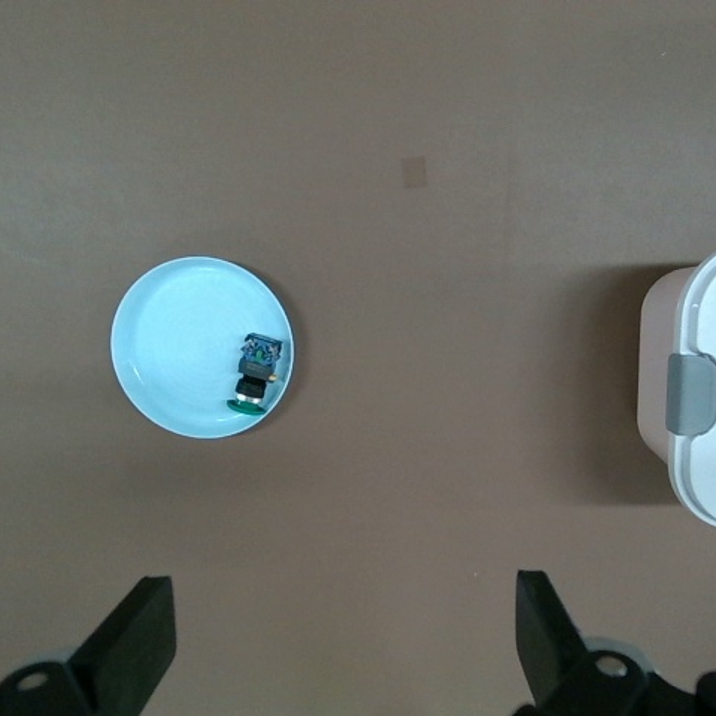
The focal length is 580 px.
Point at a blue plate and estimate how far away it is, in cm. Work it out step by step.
Pixel: (187, 316)
Edges: (111, 347), (291, 347)
Size in pixels = 291 − 111 = 180 px
Physical size ≈ 18.2 cm
Depth = focal length × physical size / size in pixels = 580 × 18.2 / 180 = 58.6 cm
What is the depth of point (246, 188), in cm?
57.5
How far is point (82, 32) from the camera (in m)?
0.55
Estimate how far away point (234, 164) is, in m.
0.57
